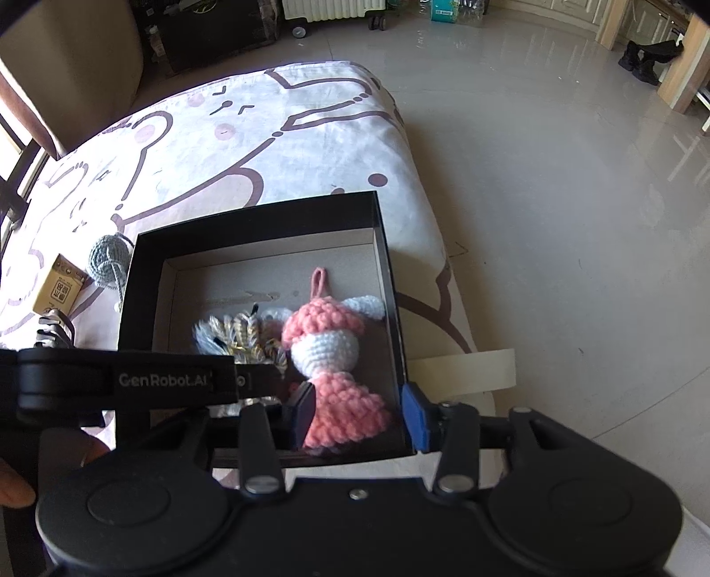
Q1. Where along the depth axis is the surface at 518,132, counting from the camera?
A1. 55.2 centimeters

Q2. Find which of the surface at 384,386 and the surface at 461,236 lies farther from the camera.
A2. the surface at 461,236

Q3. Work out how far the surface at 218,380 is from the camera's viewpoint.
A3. 9.2 centimeters

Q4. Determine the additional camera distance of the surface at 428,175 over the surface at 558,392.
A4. 16.7 centimeters

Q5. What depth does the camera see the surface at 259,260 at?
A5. 26.1 centimeters

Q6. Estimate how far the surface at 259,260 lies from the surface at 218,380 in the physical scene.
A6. 18.2 centimeters

